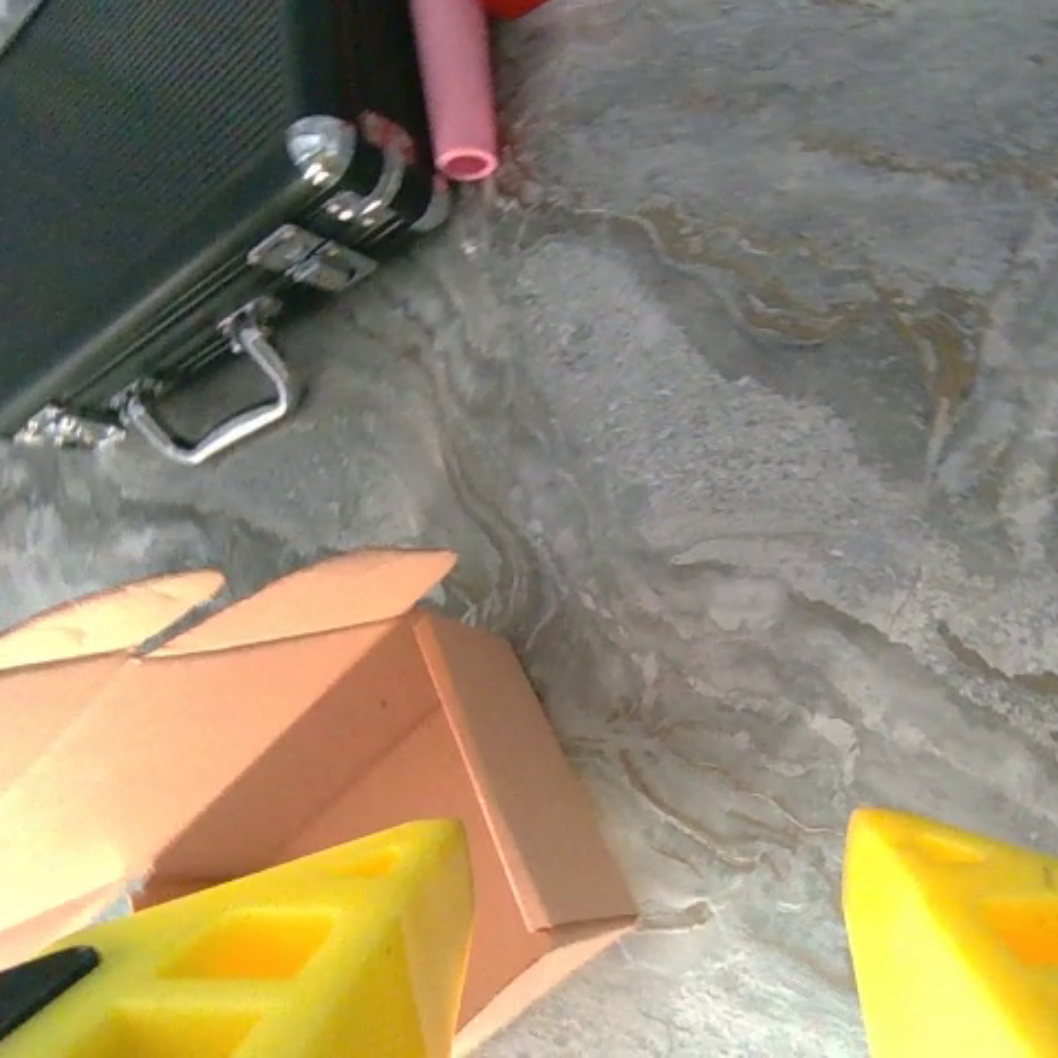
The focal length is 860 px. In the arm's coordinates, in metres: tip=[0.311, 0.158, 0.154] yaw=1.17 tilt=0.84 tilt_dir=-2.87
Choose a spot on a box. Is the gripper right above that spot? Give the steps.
Box: pixel (318, 730)
Where the gripper would land: (988, 757)
Error right in the image ~ -0.192 m
Error up in the image ~ 0.007 m
Image right, in the arm's axes = (cos(yaw), sin(yaw)) = (cos(1.17), sin(1.17)) = (0.390, 0.921)
Image up, in the arm's axes = (-sin(yaw), cos(yaw)) = (-0.921, 0.390)
Move = error right * image right + error up * image up = -0.192 * (0.390, 0.921) + 0.007 * (-0.921, 0.390) = (-0.081, -0.174) m
Goal = tip + move = (0.311, 0.158) + (-0.081, -0.174) = (0.230, -0.016) m
Distance to move = sqrt((-0.081)**2 + (-0.174)**2) = 0.192 m
Lined up (within 0.02 m)? 0.192 >= 0.02, so no
